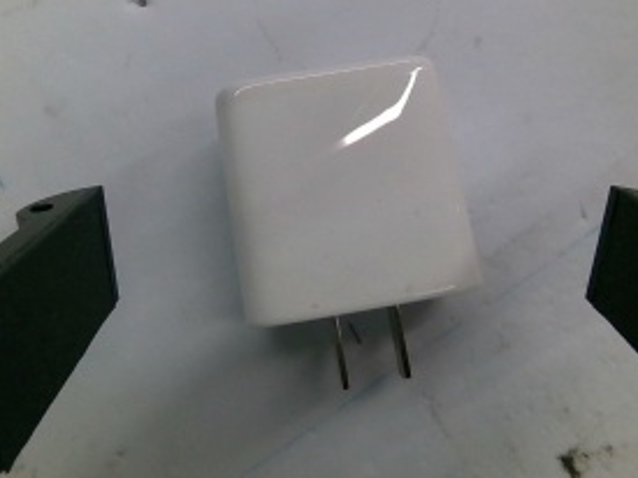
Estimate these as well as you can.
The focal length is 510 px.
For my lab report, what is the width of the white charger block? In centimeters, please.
4.3 centimeters
